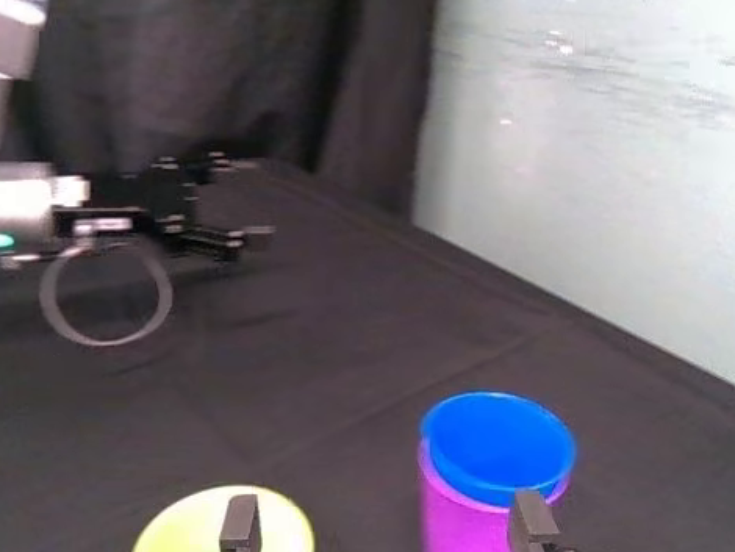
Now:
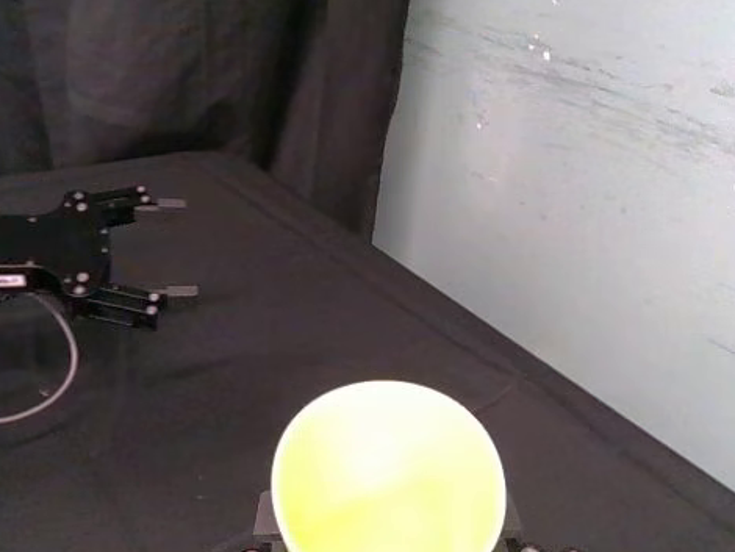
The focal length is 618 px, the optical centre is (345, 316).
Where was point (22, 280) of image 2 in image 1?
[128, 223]
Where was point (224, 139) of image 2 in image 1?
[271, 147]
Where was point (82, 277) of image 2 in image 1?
[175, 217]
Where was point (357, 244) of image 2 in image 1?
[399, 223]
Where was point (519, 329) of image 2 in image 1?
hidden
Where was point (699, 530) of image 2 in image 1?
[734, 428]
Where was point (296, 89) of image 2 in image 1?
[335, 99]
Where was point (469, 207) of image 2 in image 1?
[502, 199]
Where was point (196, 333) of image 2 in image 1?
[262, 292]
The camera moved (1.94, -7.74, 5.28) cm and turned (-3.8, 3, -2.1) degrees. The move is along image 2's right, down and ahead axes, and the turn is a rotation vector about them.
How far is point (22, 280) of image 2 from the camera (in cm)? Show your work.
In image 1: (128, 223)
Lens distortion: small
Without the rotation = (128, 223) rotated by (3.8, -3, 2.1) degrees = (92, 169)
Disparity in y = 169 - 280 = -111 px
Pixels from centre = 169 - 316 = -147 px
Depth = (focal length * move down - pixels from centre * move ahead) / disparity = (618 * (-7.74) - (-147) * 5.28) / (-111) = (-4783.32 - (-776.16)) / (-111) = -4007.16 / (-111) = 36.1 cm
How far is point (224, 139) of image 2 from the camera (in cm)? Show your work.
In image 1: (271, 147)
Lens distortion: small
Without the rotation = (271, 147) rotated by (3.8, -3, 2.1) degrees = (243, 97)
Disparity in y = 97 - 139 = -42 px
Pixels from centre = 97 - 316 = -219 px
Depth = (focal length * move down - pixels from centre * move ahead) / disparity = (618 * (-7.74) - (-219) * 5.28) / (-42) = (-4783.32 - (-1156.32)) / (-42) = -3627 / (-42) = 86.4 cm
